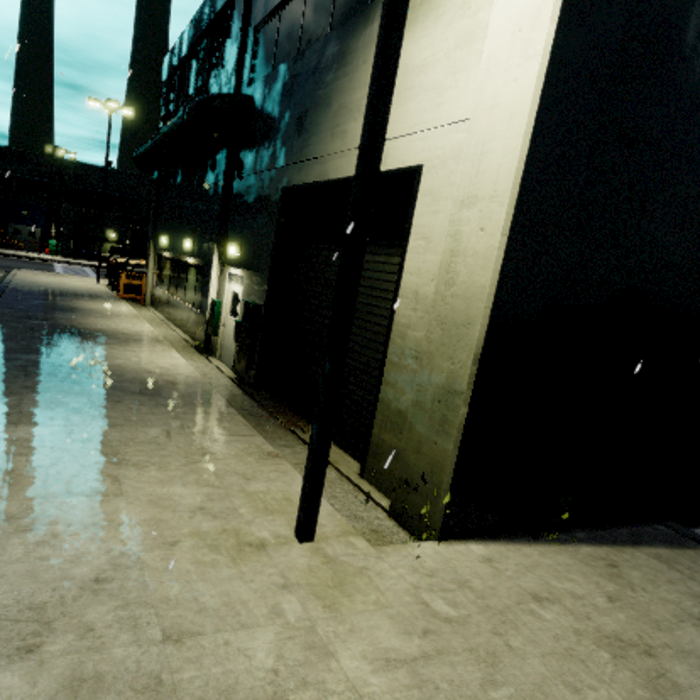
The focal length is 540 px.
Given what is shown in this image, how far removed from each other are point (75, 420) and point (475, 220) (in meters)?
6.51

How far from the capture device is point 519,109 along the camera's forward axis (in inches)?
234

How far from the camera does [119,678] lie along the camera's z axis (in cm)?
342

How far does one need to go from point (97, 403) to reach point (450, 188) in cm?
674

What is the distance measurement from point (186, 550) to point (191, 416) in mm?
4473

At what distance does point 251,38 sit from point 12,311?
11.1 meters

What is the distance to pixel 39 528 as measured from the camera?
4.97 metres

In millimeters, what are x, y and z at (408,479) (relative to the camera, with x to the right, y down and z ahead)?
(716, 1666, 6938)

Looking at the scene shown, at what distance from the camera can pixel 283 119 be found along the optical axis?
12119 millimetres

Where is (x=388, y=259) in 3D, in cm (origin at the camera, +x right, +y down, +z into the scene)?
(55, -139, 868)

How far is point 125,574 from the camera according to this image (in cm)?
456

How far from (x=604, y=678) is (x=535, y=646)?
1.78ft

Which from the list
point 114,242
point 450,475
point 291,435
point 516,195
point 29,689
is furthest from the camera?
point 114,242

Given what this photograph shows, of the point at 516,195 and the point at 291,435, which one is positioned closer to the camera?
the point at 516,195

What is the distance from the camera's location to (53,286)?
25.7 m

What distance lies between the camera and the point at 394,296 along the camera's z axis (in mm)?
7852

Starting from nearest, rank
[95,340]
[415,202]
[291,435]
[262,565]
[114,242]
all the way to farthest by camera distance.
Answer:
[262,565], [415,202], [291,435], [95,340], [114,242]

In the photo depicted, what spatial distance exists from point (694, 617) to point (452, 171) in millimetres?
5644

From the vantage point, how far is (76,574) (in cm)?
441

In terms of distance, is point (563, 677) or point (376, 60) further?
point (376, 60)

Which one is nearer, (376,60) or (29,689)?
(29,689)

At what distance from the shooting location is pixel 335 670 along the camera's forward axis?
3964mm

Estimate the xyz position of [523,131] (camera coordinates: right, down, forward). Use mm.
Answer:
(1719, -2202, 5866)
